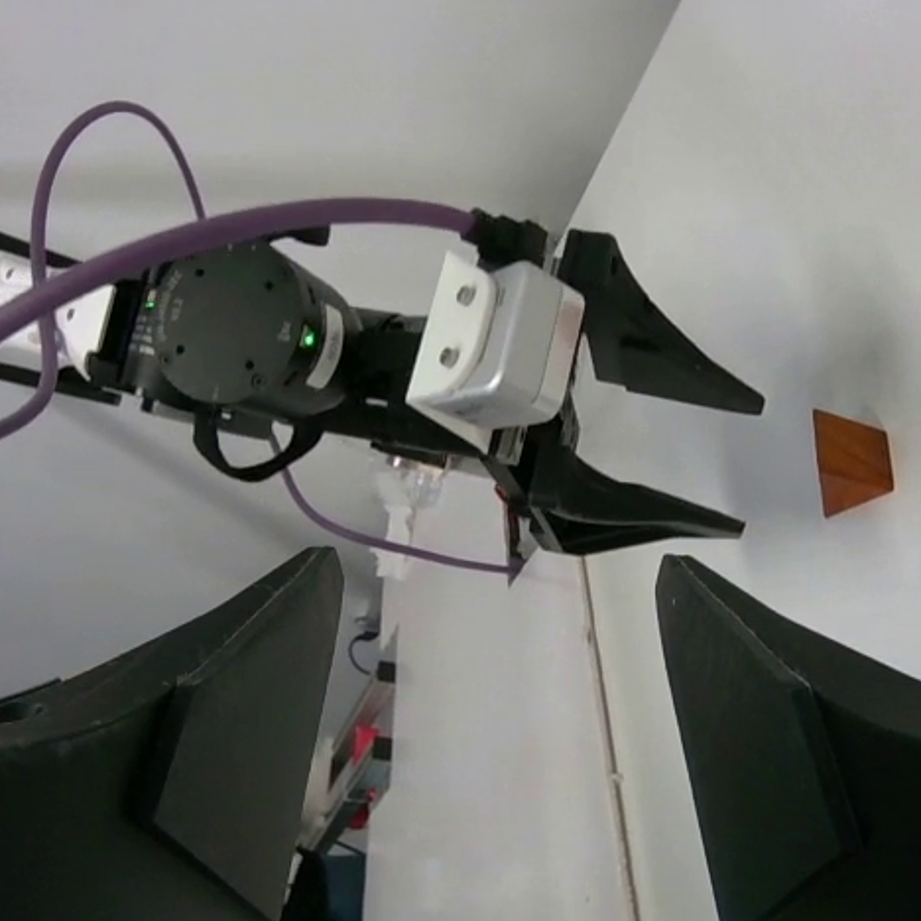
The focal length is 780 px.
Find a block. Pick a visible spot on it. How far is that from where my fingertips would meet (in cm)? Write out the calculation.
Where the fingertips would meet: at (491, 572), depth ≈ 14.9 cm
Block: at (853, 449), depth ≈ 33.2 cm
Forward = object depth − fingertip depth = 33.2 − 14.9 = 18.3 cm
Right of the fingertips ≈ 15.2 cm
Down from the fingertips ≈ -2.6 cm
Total distance = √(forward² + right² + down²) = √(18.3² + 15.2² + (-2.6)²) = 23.9 cm
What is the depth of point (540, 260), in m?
0.225
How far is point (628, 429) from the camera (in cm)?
58.0
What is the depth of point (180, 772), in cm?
7.8
